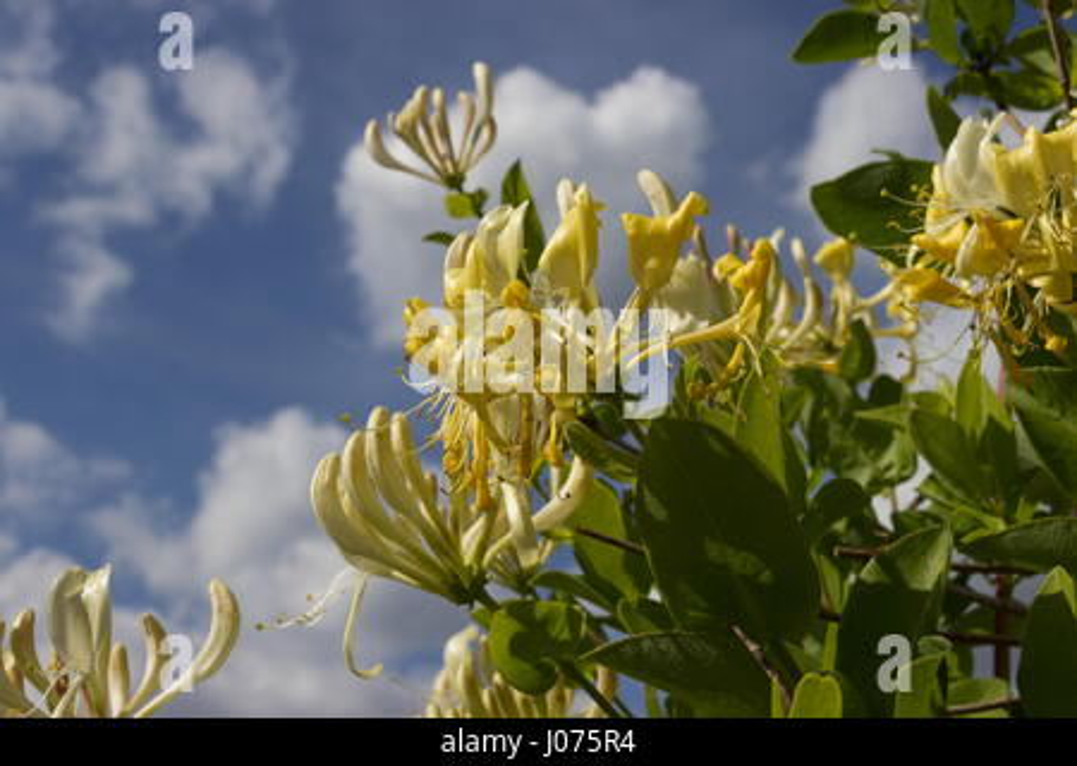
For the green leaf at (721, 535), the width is 2.8 centimetres.
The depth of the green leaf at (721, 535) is 35.3 centimetres.
